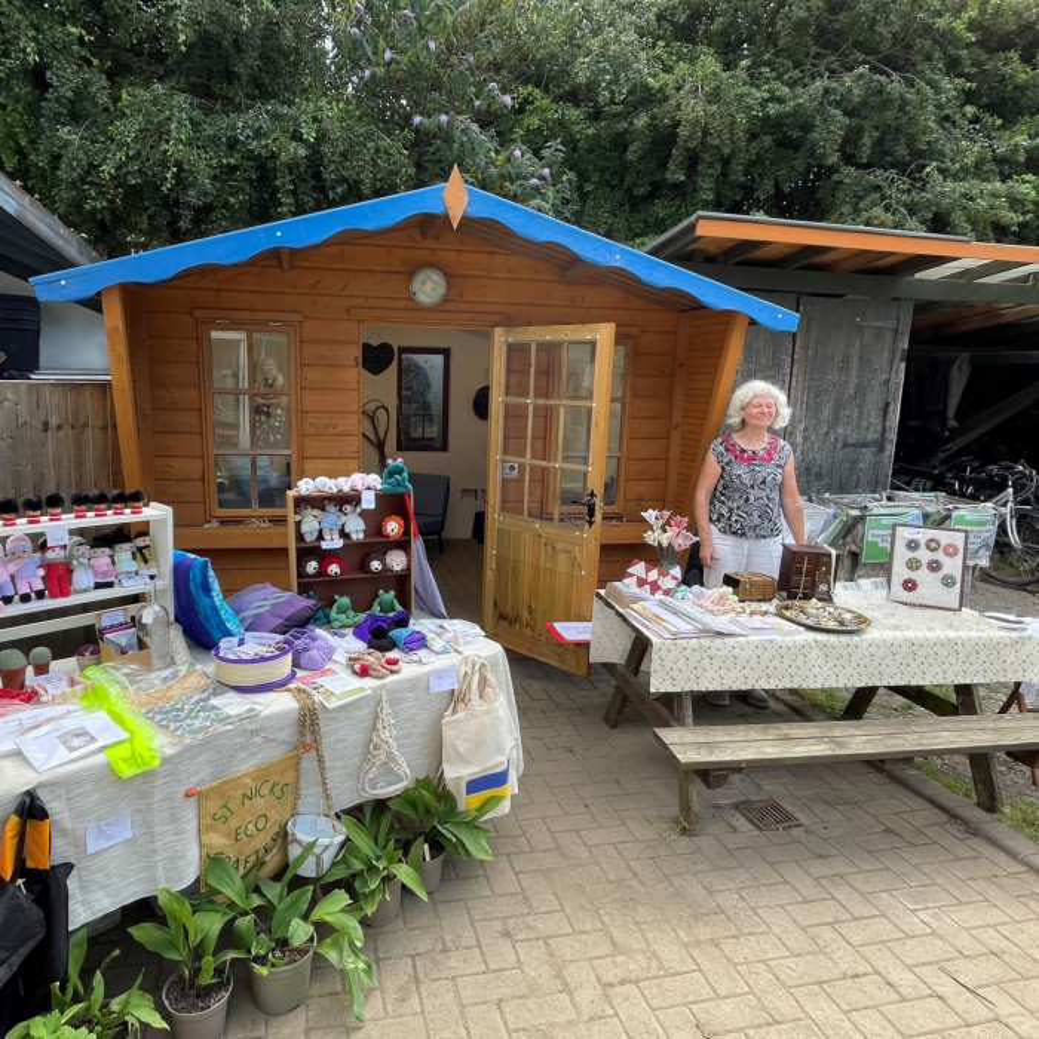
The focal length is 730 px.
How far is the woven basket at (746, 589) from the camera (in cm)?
366.4
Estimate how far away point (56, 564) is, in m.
2.645
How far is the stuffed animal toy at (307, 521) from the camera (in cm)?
359.0
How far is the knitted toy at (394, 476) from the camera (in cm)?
377.1
